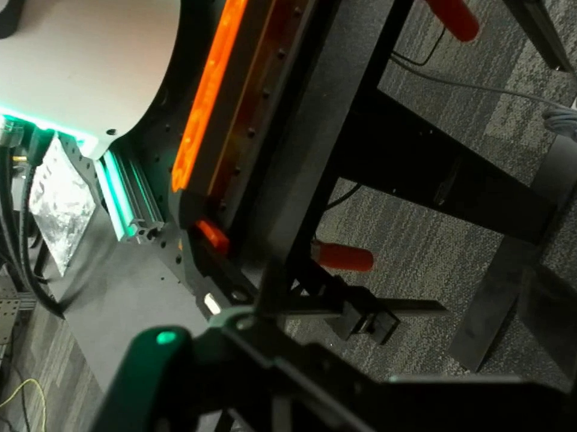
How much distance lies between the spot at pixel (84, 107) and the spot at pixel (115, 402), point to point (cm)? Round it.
Around 28 centimetres.

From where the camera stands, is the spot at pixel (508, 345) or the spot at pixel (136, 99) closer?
I'd say the spot at pixel (136, 99).

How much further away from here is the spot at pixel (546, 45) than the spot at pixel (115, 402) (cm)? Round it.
Close to 23 centimetres.

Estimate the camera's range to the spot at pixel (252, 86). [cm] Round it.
The depth is 27 centimetres.

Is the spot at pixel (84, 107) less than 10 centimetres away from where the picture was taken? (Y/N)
N.

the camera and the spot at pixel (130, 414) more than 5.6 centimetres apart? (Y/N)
Y.

